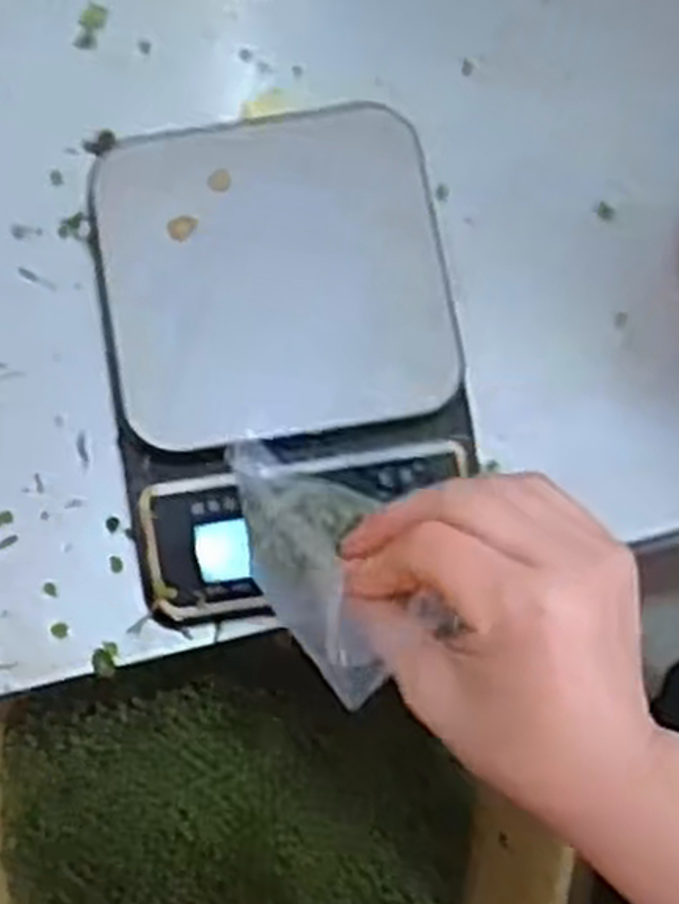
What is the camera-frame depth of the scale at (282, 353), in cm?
54.4
